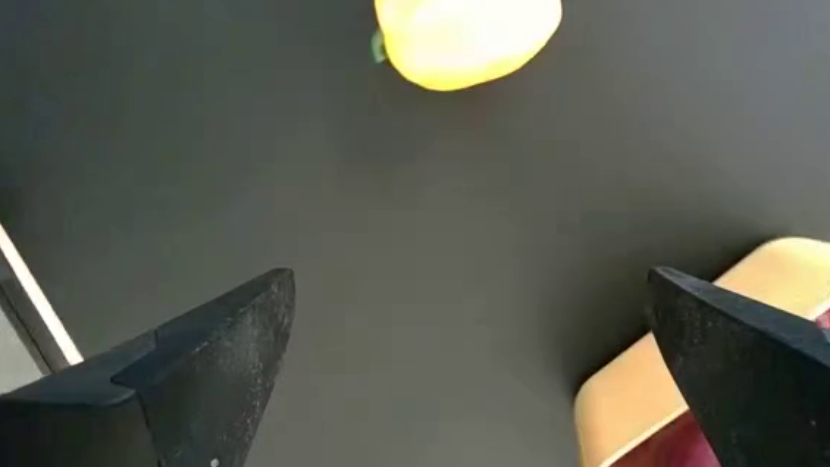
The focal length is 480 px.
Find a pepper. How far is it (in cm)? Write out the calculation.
Position in the image: (466, 13)
Opposite edges: (376, 22), (560, 22)
Size in the image = 560 - 376 = 184 px
Real size: about 7.9 cm
Distance = focal length * real size / size in the image = 480 * 7.9 / 184 = 20.6 cm
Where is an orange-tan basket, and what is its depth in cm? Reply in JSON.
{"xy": [660, 391], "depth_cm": 25.0}
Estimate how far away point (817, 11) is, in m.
0.26
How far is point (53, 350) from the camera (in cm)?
31.9
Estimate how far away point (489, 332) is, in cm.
31.1
